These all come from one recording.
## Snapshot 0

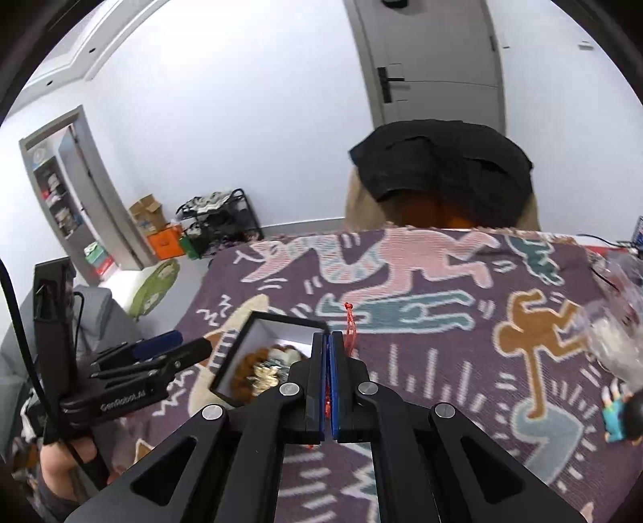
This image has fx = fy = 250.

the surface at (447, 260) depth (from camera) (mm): 365
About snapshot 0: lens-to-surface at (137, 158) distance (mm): 1615
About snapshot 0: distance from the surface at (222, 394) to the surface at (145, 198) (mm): 2576
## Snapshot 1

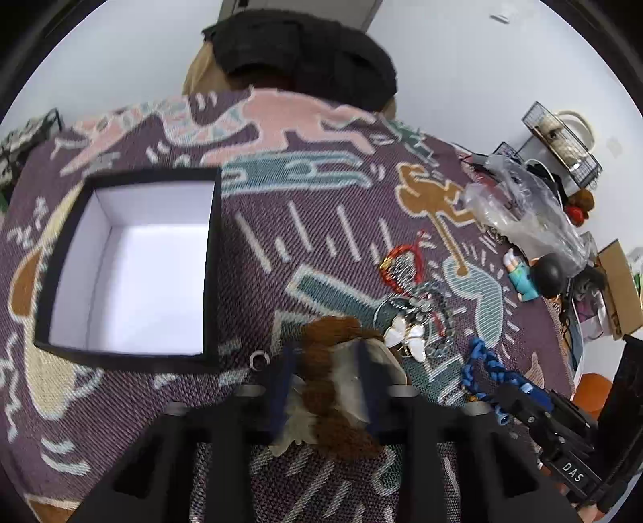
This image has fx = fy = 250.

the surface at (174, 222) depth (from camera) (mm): 163
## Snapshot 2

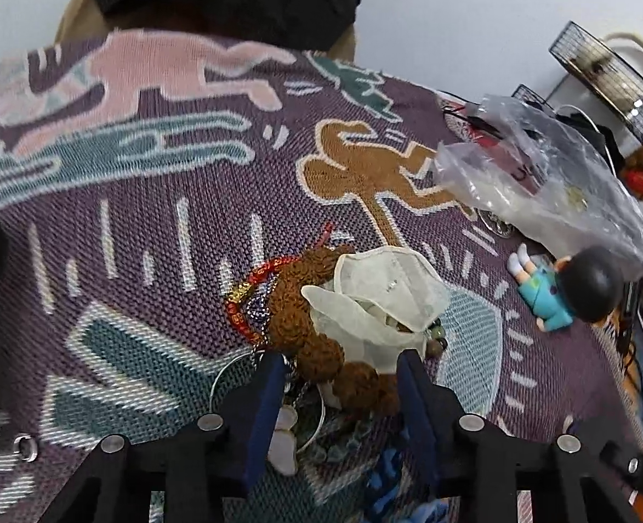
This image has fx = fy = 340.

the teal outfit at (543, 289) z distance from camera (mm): 241
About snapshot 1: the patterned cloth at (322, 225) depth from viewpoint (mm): 214
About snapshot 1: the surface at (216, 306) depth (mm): 152
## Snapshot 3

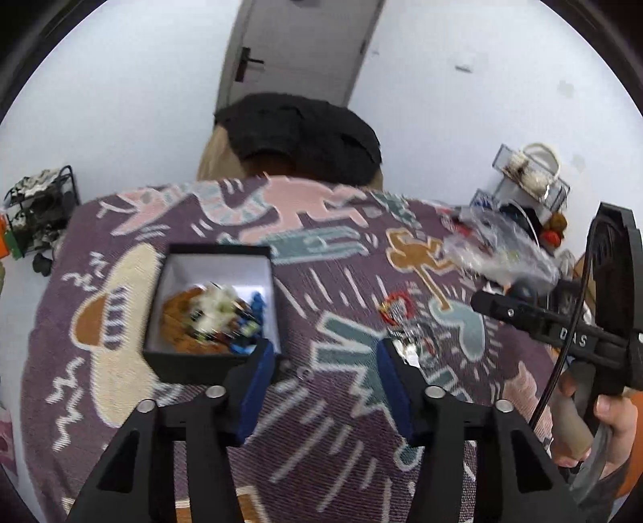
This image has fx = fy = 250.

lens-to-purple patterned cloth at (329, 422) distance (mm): 186
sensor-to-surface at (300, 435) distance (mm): 172
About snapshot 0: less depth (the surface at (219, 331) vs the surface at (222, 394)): surface at (222, 394)
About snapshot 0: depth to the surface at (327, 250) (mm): 438
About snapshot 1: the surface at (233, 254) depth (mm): 174
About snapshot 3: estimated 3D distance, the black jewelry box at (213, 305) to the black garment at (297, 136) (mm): 530
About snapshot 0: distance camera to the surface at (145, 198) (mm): 1926
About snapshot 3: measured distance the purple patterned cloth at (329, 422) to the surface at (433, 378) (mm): 131
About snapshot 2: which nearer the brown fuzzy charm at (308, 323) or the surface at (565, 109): brown fuzzy charm at (308, 323)
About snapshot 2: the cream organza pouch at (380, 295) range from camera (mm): 156
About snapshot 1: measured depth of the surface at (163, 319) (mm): 135
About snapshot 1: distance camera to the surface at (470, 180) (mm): 403
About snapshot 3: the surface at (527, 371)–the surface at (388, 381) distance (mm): 371
